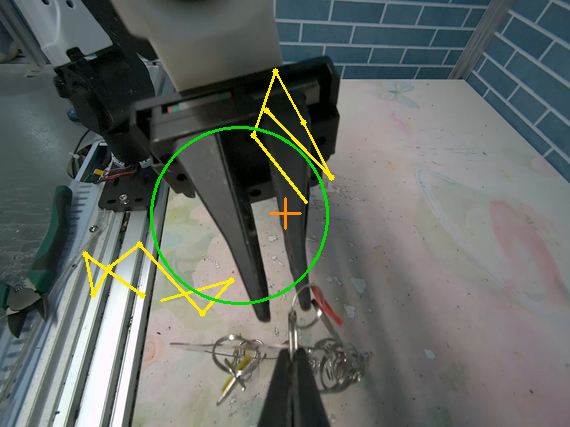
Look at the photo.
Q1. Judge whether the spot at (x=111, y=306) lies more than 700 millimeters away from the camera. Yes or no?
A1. no

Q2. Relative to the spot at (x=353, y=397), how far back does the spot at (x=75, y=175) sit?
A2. 137 millimeters behind.

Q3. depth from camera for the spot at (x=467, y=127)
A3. It's about 523 millimeters away.

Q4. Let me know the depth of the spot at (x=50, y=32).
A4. 234 millimeters from the camera.

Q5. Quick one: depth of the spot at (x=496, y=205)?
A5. Roughly 396 millimeters.

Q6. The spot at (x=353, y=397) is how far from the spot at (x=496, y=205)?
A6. 376 millimeters or so.

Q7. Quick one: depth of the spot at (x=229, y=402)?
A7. Around 226 millimeters.

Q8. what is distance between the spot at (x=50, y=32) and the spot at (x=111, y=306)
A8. ~259 millimeters

